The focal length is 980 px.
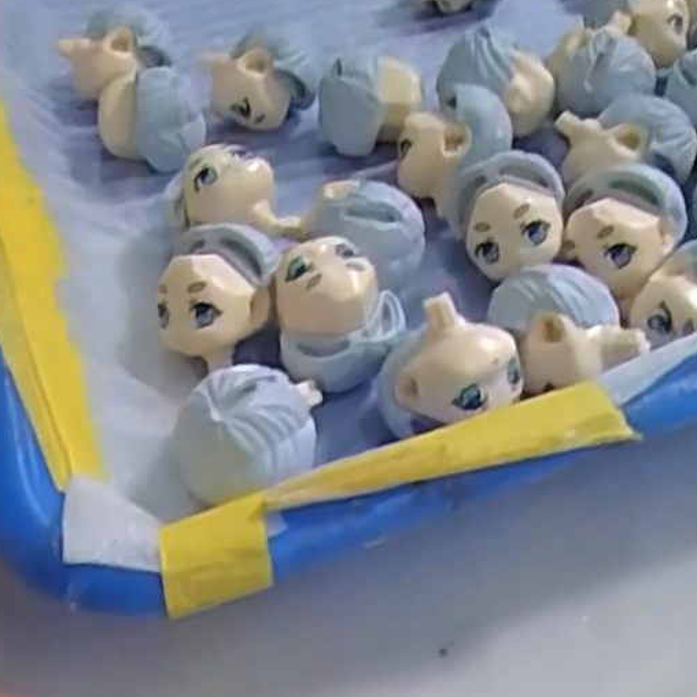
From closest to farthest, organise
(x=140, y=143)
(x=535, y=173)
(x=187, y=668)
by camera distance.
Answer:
(x=187, y=668) → (x=535, y=173) → (x=140, y=143)

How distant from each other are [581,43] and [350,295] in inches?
3.91

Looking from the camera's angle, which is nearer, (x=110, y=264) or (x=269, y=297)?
(x=269, y=297)

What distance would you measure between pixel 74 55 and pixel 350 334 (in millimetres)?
118

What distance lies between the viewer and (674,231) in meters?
0.20

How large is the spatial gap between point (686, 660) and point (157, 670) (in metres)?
0.08

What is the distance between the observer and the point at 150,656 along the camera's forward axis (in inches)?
5.55

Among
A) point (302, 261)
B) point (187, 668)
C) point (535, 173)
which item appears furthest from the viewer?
point (535, 173)

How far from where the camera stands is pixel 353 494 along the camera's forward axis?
14.5 cm

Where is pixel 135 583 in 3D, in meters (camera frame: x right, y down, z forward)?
(-0.030, 0.033, 0.137)

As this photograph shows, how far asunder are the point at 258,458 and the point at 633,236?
0.291 ft

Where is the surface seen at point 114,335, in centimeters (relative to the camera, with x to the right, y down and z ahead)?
(-4.6, -0.3, 19.1)

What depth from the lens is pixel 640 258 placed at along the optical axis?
0.19 m

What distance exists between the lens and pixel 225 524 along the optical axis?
143mm

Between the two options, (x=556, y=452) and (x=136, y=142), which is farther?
(x=136, y=142)

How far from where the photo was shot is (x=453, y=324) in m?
0.17

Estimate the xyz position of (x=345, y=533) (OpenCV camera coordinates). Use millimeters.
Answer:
(-1, 27, 146)

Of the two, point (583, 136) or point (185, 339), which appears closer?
point (185, 339)

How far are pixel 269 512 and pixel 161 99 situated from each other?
0.12m

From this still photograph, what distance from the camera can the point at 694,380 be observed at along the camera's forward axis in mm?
162

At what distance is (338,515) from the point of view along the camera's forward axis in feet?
0.47

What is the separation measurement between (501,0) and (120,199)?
0.13 m

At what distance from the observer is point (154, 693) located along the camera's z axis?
0.474ft
